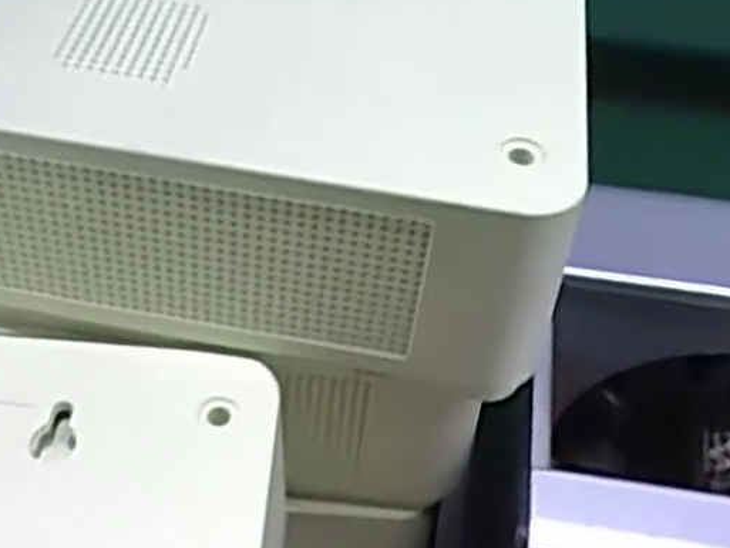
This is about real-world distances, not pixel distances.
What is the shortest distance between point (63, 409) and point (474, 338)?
0.083 meters

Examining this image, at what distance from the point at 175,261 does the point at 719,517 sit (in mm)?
126

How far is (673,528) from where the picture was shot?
23.3cm

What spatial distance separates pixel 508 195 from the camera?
0.193 meters

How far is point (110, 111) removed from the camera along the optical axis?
0.197 metres

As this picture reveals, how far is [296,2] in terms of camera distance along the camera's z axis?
229 mm

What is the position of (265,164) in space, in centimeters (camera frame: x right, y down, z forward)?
(-1.8, -2.0, 19.7)

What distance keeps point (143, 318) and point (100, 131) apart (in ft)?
0.139

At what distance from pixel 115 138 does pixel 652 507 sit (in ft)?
0.447

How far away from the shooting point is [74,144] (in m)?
0.189

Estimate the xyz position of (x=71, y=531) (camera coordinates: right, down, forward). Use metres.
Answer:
(-0.057, 0.050, 0.206)

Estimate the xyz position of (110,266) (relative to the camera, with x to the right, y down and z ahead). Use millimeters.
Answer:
(-50, -1, 209)

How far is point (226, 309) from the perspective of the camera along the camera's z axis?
0.217m

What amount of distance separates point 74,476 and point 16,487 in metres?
0.011

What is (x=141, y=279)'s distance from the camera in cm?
21.2

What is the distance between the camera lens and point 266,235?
206mm

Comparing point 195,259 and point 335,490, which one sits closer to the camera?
point 195,259

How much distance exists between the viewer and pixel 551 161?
0.197 m
